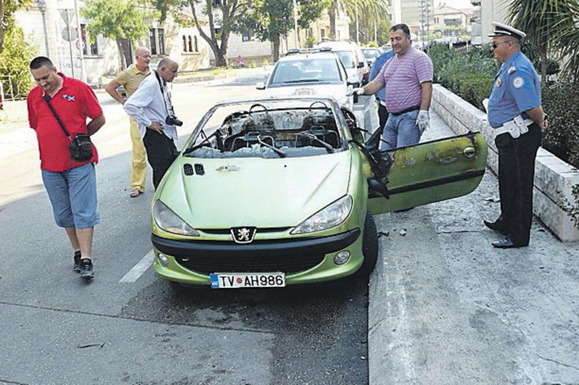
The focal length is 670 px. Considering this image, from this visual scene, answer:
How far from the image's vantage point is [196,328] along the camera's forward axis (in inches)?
181

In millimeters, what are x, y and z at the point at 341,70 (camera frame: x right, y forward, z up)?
(1009, 12922, 2359)

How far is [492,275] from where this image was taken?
4859 mm

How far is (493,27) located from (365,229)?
1984mm

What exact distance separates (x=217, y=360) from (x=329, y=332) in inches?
31.1

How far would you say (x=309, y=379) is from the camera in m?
3.83

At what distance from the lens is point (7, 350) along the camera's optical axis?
14.4ft

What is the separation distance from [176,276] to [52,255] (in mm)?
2241

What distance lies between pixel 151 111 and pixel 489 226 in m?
3.59

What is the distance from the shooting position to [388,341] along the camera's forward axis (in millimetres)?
3914

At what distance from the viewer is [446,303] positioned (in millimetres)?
4391

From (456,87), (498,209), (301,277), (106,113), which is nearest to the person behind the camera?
(301,277)

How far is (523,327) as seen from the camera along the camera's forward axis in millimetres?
3986

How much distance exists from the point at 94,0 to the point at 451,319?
3394 centimetres

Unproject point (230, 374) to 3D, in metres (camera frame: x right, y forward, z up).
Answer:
(-0.35, 3.93, -1.07)

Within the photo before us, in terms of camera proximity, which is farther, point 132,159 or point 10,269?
point 132,159

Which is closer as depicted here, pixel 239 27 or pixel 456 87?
pixel 456 87

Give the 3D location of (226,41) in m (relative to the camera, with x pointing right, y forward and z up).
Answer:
(-4.64, 49.56, 11.14)

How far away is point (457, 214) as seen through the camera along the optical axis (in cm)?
653

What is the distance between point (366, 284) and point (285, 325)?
95cm

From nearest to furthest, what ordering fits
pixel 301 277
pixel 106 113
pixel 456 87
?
pixel 301 277, pixel 456 87, pixel 106 113

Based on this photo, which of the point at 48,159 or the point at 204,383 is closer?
the point at 204,383

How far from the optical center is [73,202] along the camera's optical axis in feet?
18.4
